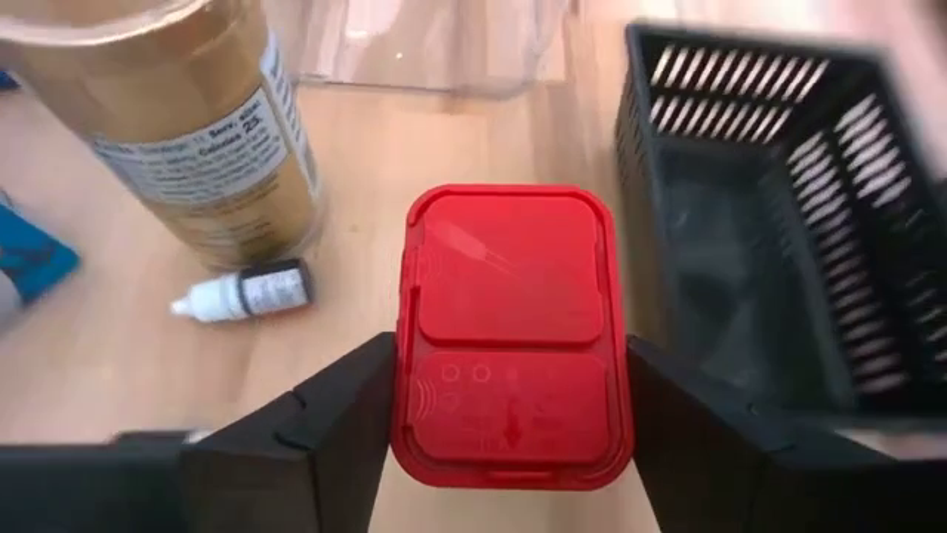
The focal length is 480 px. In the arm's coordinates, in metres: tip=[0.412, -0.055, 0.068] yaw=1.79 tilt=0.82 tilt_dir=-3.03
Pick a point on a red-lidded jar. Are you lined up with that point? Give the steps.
Red-lidded jar: at (511, 341)
Where the gripper would land if lowered vertically: (516, 350)
Error right in the image: about -0.004 m
Error up in the image: about -0.001 m
Image right, in the arm's axes = (cos(yaw), sin(yaw)) = (cos(1.79), sin(1.79)) = (-0.217, 0.976)
Image up, in the arm's axes = (-sin(yaw), cos(yaw)) = (-0.976, -0.217)
Move = error right * image right + error up * image up = -0.004 * (-0.217, 0.976) + (-0.001) * (-0.976, -0.217) = (0.002, -0.004) m
Target = tip + move = (0.412, -0.055) + (0.002, -0.004) = (0.414, -0.059) m
Distance to move = sqrt(0.002^2 + (-0.004)^2) = 0.004 m
Lined up (within 0.02 m)? 0.004 < 0.02, so yes
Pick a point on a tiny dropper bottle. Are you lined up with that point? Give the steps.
Tiny dropper bottle: at (244, 289)
Where the gripper would land if lowered vertically: (516, 350)
Error right in the image: about -0.086 m
Error up in the image: about 0.038 m
Image right, in the arm's axes = (cos(yaw), sin(yaw)) = (cos(1.79), sin(1.79)) = (-0.217, 0.976)
Image up, in the arm's axes = (-sin(yaw), cos(yaw)) = (-0.976, -0.217)
Move = error right * image right + error up * image up = -0.086 * (-0.217, 0.976) + 0.038 * (-0.976, -0.217) = (-0.018, -0.092) m
Target = tip + move = (0.412, -0.055) + (-0.018, -0.092) = (0.394, -0.147) m
Distance to move = sqrt((-0.018)^2 + (-0.092)^2) = 0.094 m
Lined up (within 0.02 m)? 0.094 >= 0.02, so no
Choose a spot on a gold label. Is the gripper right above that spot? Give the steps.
Gold label: at (194, 135)
Where the gripper would land if lowered vertically: (516, 350)
Error right in the image: about -0.080 m
Error up in the image: about 0.050 m
Image right, in the arm's axes = (cos(yaw), sin(yaw)) = (cos(1.79), sin(1.79)) = (-0.217, 0.976)
Image up, in the arm's axes = (-sin(yaw), cos(yaw)) = (-0.976, -0.217)
Move = error right * image right + error up * image up = -0.080 * (-0.217, 0.976) + 0.050 * (-0.976, -0.217) = (-0.031, -0.089) m
Target = tip + move = (0.412, -0.055) + (-0.031, -0.089) = (0.381, -0.144) m
Distance to move = sqrt((-0.031)^2 + (-0.089)^2) = 0.094 m
Lined up (within 0.02 m)? 0.094 >= 0.02, so no
